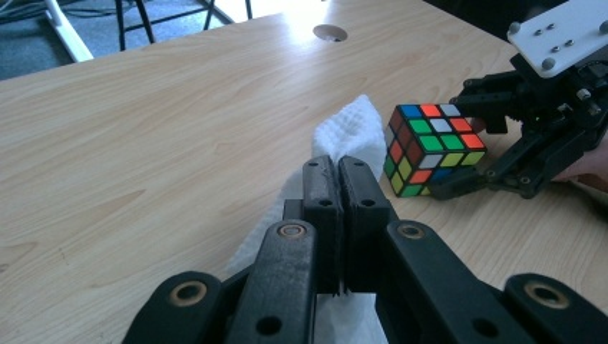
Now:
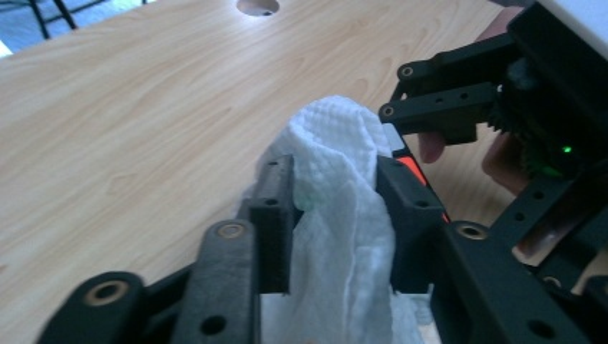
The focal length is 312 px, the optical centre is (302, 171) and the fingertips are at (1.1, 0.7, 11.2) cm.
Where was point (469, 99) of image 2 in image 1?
[498, 98]
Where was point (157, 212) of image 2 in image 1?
[251, 172]
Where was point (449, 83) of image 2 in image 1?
[490, 90]
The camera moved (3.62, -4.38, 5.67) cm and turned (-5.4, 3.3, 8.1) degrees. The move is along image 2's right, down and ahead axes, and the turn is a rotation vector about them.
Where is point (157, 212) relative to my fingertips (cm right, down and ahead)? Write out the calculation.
Same point in image 1: (251, 172)
Lens distortion: small
With the camera's turn undone = (251, 172) rotated by (5.4, -3.3, -8.1) degrees = (231, 151)
Disparity in x = 231 - 157 = 74 px
Pixels from centre = 231 - 302 = -71 px
Depth = (focal length × move right - pixels from centre × move ahead) / disparity = (312 × 3.62 - (-71) × 5.67) / 74 = (1129.44 - (-402.57)) / 74 = 1532.01 / 74 = 20.7 cm
Right of the camera = (x - centre x) × depth / focal length = (157 - 302) × 20.7 / 312 = -9.6 cm
Down from the camera = (y - centre y) × depth / focal length = (212 - 171) × 20.7 / 312 = 2.7 cm
From the fingertips = (right, down, depth) - fingertips = (-9.6, 2.7, 20.7) - (1.1, 0.7, 11.2) = (-10.7, 2.0, 9.5) cm
Between the fingers? no
